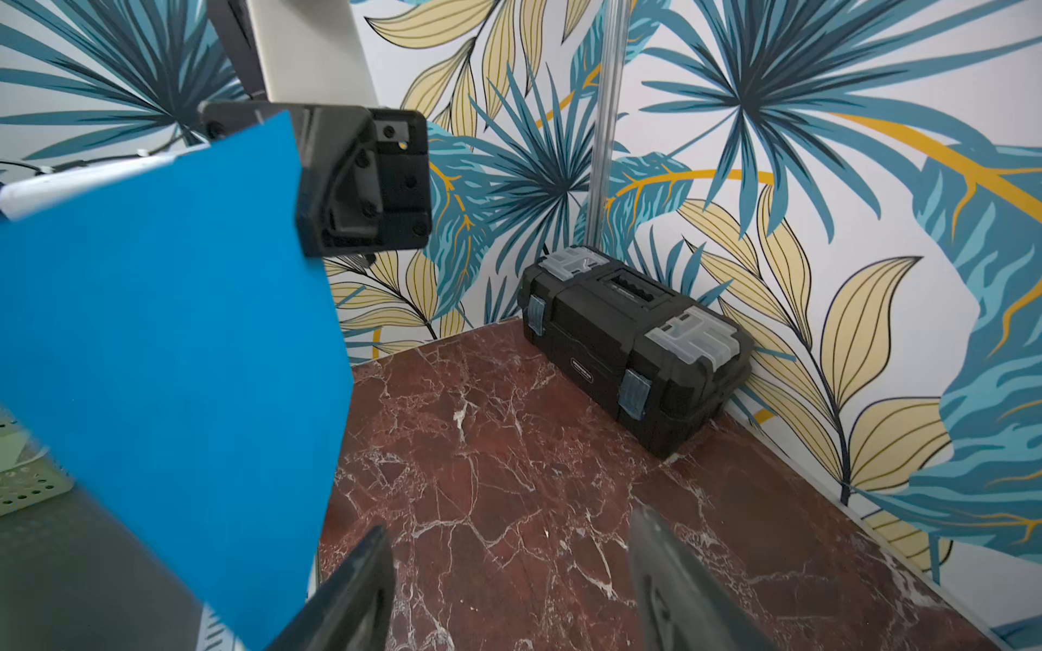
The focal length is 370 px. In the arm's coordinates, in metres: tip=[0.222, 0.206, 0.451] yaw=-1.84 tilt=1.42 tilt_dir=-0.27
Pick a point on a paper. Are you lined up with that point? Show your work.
Paper: pixel (175, 376)
Going straight down, the gripper lands: below the picture
Error right in the picture: about -0.062 m
Error up in the picture: about -0.001 m
Picture right, in the arm's axes = (cos(yaw), sin(yaw)) = (cos(-1.84), sin(-1.84)) = (-0.266, -0.964)
Picture up, in the arm's axes = (-sin(yaw), cos(yaw)) = (0.964, -0.266)
Move = error right * picture right + error up * picture up = -0.062 * (-0.266, -0.964) + (-0.001) * (0.964, -0.266) = (0.016, 0.060) m
Target = tip + move = (0.222, 0.206) + (0.016, 0.060) = (0.238, 0.266) m
Length of the move = sqrt(0.016^2 + 0.060^2) = 0.062 m
Lined up (within 0.02 m)? 0.062 >= 0.02, so no
